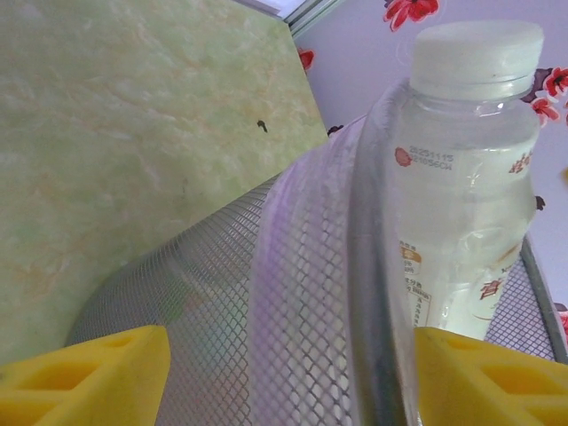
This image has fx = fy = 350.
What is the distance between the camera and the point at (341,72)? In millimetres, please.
706 mm.

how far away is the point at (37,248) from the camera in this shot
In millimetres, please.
269 mm.

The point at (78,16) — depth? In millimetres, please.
353 mm.

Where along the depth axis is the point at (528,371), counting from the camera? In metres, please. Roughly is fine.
0.07 m.

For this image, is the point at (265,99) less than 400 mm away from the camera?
Nope.

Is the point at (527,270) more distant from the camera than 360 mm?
Nope.

